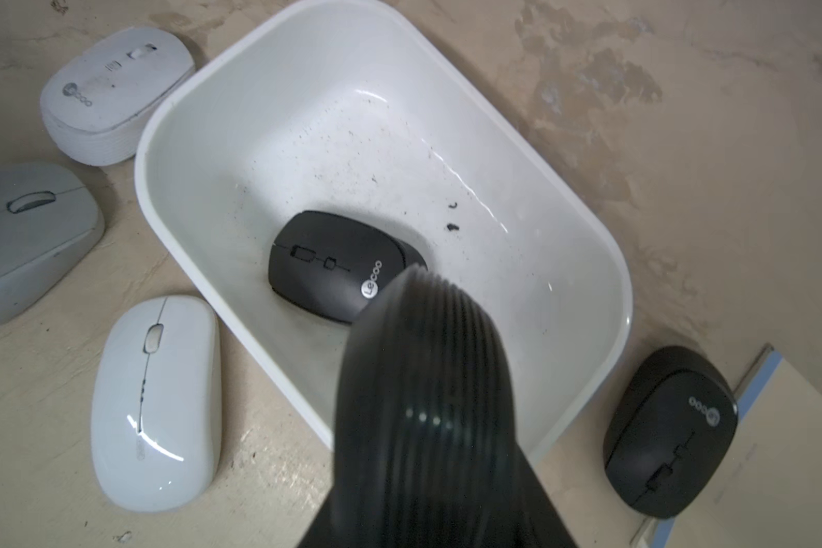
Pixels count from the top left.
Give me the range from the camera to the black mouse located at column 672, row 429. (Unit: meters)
~0.206 m
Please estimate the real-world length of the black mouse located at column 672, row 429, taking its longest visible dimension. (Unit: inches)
~3.8 in
